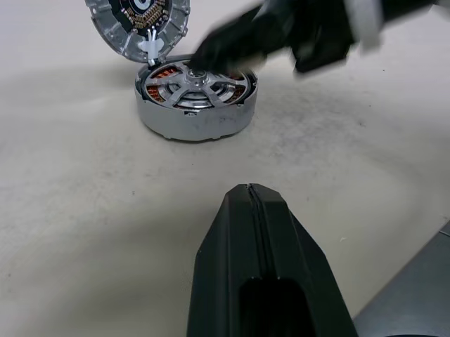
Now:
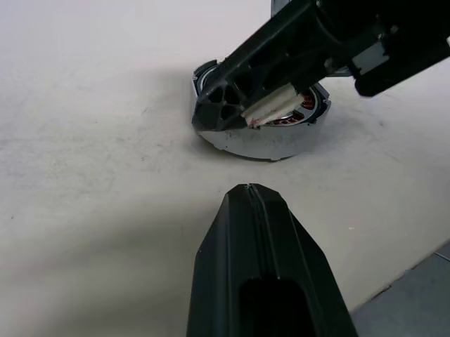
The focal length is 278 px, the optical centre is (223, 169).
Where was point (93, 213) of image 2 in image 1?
[81, 227]
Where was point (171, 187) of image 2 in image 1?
[151, 194]
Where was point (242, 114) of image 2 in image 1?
moved
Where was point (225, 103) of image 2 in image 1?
moved
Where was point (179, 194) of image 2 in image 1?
[159, 199]
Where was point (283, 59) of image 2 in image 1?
moved
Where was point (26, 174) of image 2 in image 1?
[14, 199]
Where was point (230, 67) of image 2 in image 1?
moved
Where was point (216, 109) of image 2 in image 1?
moved
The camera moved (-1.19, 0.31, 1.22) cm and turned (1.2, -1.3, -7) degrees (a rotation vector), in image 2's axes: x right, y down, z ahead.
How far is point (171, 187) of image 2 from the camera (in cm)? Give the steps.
Same point in image 1: (151, 194)
Lens distortion: small
Without the rotation = (151, 194) rotated by (-1.2, 1.3, 7) degrees = (155, 191)
Parallax in x = 155 − 171 = -16 px
Pixels from centre = 155 − 223 = -68 px
Depth = (focal length × move right − pixels from centre × move ahead) ÷ parallax = (278 × (-1.19) − (-68) × 1.22) ÷ (-16) = (-330.82 − (-82.96)) ÷ (-16) = -247.86 ÷ (-16) = 15.5 cm
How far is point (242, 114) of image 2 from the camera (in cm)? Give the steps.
Same point in image 1: it moved, so can't triangulate
Estimated depth ≈ 14.1 cm
